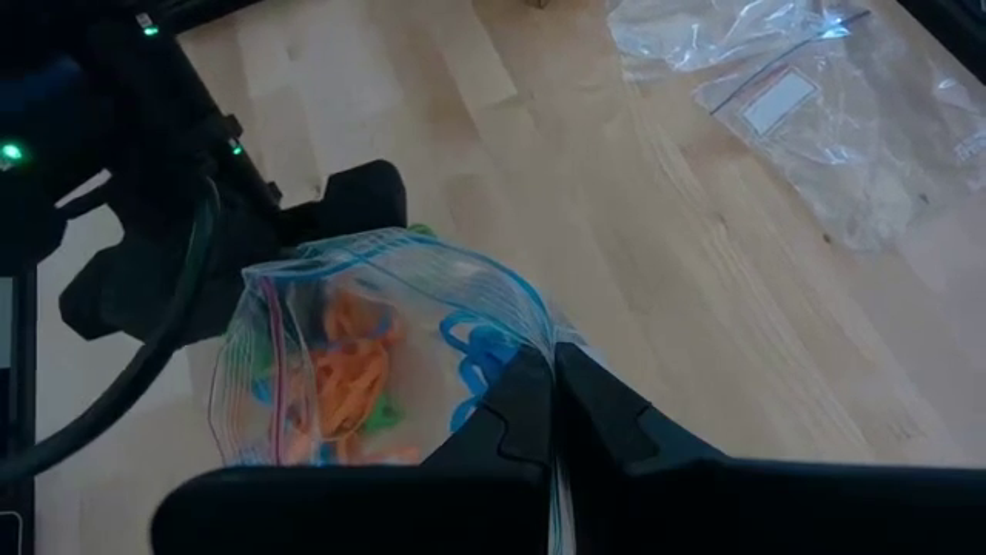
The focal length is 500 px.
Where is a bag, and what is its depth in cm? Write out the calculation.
Pixel: (854, 113)
Endpoints: (793, 48), (949, 206)
Size in pixels = sqrt((949 - 793)**2 + (206 - 48)**2) = 222 px
Physical size ~ 15.3 cm
Distance from the camera = focal length * physical size / size in pixels = 500 * 15.3 / 222 = 34.5 cm
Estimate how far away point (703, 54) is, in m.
0.385
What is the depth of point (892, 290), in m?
0.306
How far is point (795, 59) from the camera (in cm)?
37.0
